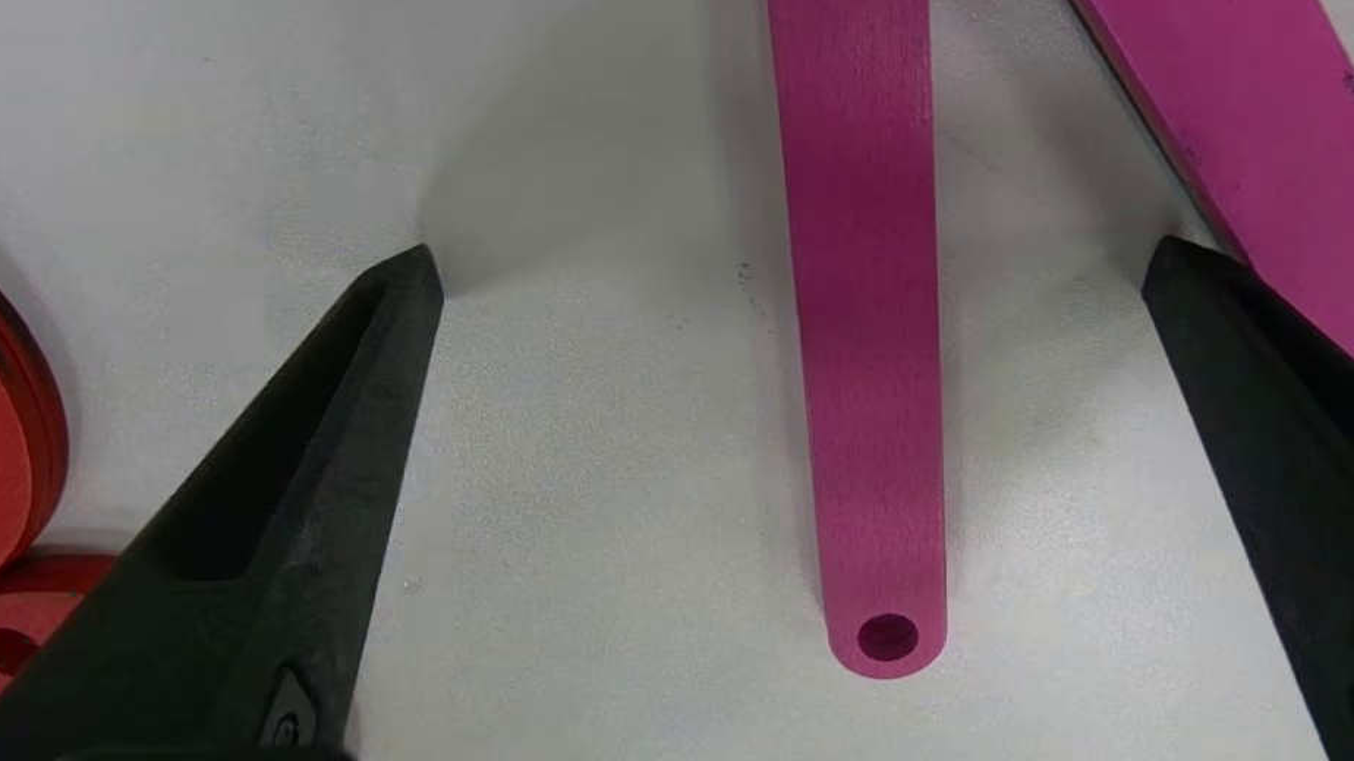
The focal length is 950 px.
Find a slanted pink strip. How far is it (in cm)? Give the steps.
Location: (862, 238)
Edge pixels: (789, 241), (937, 233)
Span in the image = sqrt((937 - 789)^2 + (241 - 233)^2) = 148 px
True span: about 1.8 cm
Depth = focal length * true span / span in the image = 950 * 1.8 / 148 = 11.6 cm
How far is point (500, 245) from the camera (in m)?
0.123
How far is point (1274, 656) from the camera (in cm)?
14.6
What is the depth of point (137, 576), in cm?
7.4
